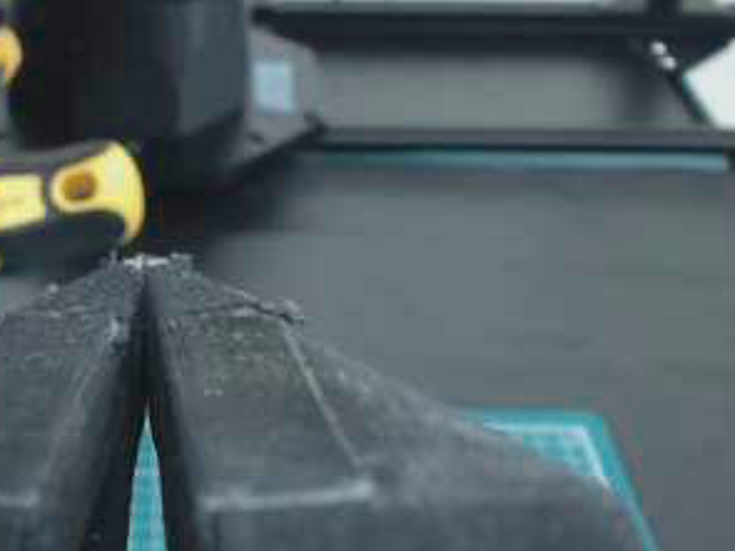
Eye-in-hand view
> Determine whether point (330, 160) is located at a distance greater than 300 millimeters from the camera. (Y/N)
Y.
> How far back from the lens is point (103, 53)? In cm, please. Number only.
72.0
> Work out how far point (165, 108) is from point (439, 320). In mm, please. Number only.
167
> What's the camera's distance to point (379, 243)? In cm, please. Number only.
73.9
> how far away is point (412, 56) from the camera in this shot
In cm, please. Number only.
92.4
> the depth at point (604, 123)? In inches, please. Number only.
34.4
